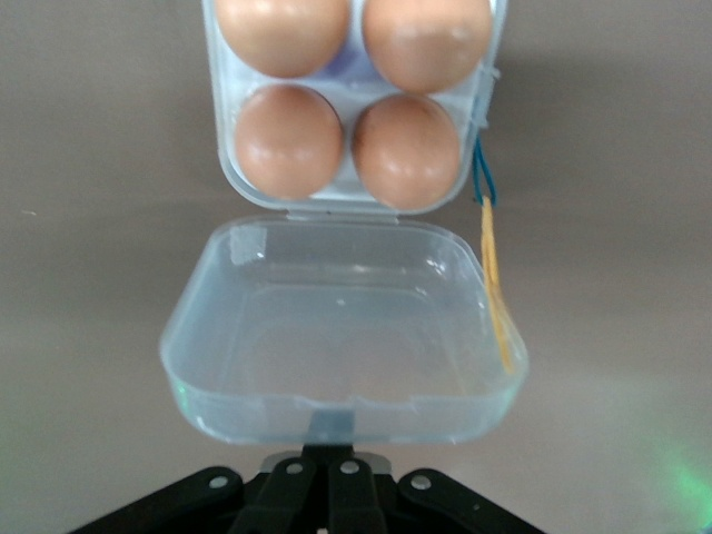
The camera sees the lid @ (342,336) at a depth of 8 inches.
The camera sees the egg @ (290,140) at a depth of 6 inches.
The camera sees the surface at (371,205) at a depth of 8 inches.
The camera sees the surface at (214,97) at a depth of 7 inches.
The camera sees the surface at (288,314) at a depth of 8 inches.
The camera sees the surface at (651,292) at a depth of 11 inches.
